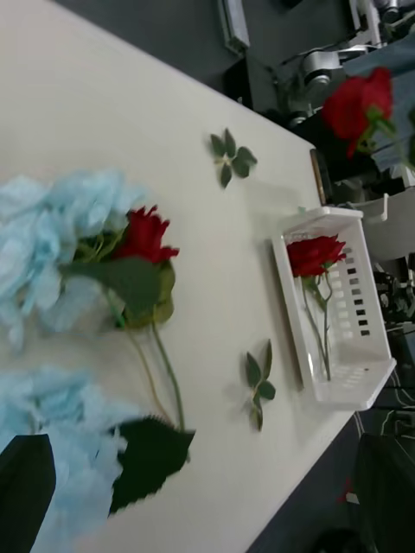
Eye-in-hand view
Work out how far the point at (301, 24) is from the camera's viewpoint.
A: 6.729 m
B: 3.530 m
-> B
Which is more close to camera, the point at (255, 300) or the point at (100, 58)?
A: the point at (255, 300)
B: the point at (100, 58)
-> B
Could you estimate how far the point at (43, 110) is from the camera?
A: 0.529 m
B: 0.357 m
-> B
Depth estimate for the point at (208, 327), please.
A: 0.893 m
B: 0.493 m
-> B
